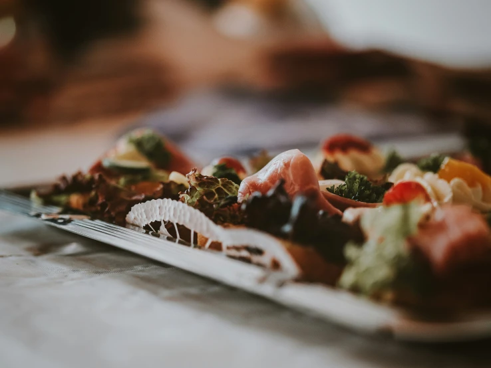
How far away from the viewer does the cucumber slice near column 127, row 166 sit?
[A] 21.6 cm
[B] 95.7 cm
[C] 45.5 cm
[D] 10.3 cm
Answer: [C]
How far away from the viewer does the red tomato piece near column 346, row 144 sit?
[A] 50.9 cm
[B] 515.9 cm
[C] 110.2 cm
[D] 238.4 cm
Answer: [A]
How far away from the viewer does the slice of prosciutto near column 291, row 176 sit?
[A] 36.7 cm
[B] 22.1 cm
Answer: [A]
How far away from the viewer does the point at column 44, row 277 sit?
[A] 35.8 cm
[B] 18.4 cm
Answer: [A]
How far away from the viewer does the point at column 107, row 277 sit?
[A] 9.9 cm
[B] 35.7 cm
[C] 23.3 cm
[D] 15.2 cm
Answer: [B]
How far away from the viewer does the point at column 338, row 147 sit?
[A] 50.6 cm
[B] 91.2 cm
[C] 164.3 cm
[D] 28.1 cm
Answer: [A]
